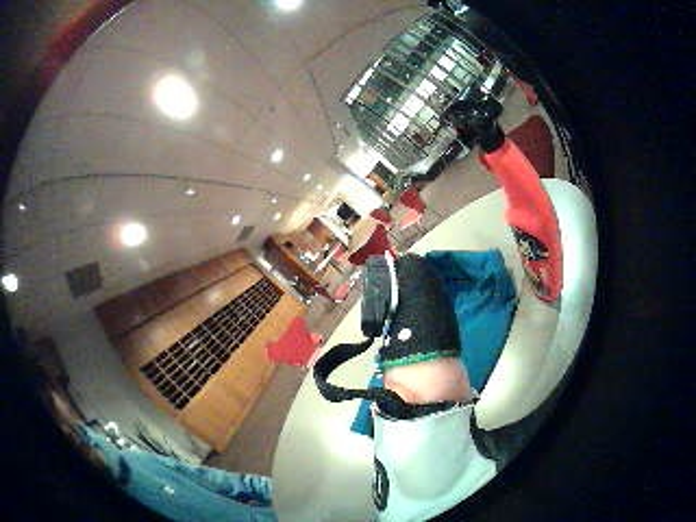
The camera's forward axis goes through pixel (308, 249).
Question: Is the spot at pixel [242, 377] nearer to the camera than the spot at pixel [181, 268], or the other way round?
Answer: the spot at pixel [242, 377]

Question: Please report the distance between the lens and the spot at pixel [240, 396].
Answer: 2.20 m

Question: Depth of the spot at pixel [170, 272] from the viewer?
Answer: 2.77 m

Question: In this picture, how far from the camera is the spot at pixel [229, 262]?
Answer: 4.14 m

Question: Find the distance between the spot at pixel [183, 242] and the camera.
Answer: 2.62 m

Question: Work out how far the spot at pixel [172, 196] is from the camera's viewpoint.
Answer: 1.85 m

